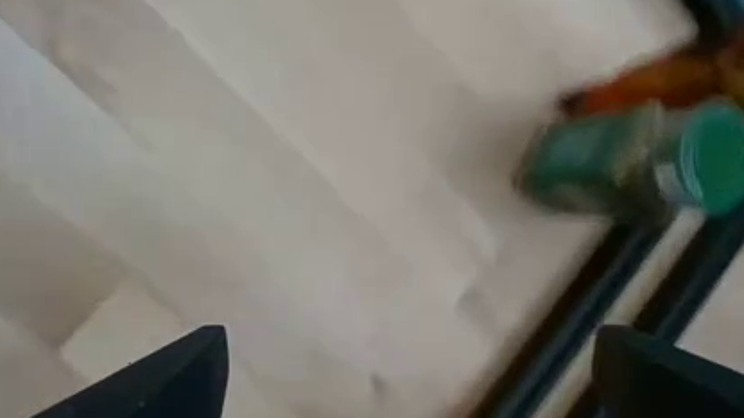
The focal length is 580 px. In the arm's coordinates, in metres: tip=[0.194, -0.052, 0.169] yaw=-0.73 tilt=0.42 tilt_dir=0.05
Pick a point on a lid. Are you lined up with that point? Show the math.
Lid: pixel (716, 160)
Where the gripper would land: (269, 269)
Gap right in the picture ≈ 0.173 m
Gap up in the picture ≈ 0.049 m
Picture right, in the arm's axes = (cos(yaw), sin(yaw)) = (cos(-0.73), sin(-0.73)) = (0.745, -0.667)
Picture up, in the arm's axes = (-sin(yaw), cos(yaw)) = (0.667, 0.745)
Move = gap right × picture right + gap up × picture up = 0.173 × (0.745, -0.667) + 0.049 × (0.667, 0.745) = (0.162, -0.079) m
Target = tip + move = (0.194, -0.052) + (0.162, -0.079) = (0.356, -0.131) m
Distance to move = √(0.162² + (-0.079)²) = 0.180 m
Lined up (within 0.02 m)? 0.180 ≥ 0.02, so no
